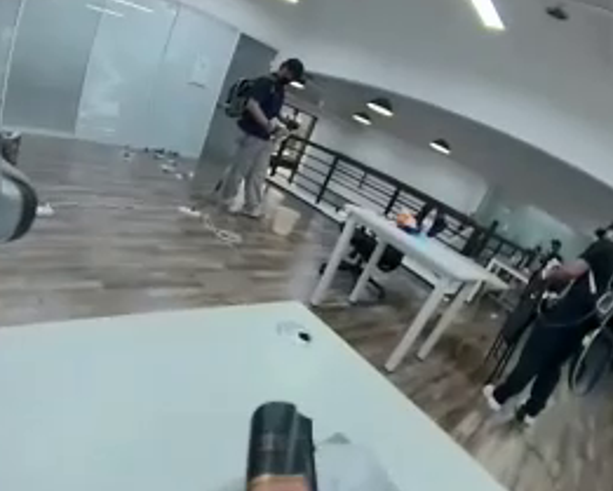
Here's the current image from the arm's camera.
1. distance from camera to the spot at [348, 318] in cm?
That's 254 cm.
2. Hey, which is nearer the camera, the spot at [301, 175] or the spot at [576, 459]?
The spot at [576, 459], by the look of it.
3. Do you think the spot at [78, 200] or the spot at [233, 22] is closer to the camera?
Looks like the spot at [78, 200].
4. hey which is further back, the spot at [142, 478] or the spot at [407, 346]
The spot at [407, 346] lies farther out.
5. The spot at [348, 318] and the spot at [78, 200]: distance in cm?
The distance is about 238 cm.
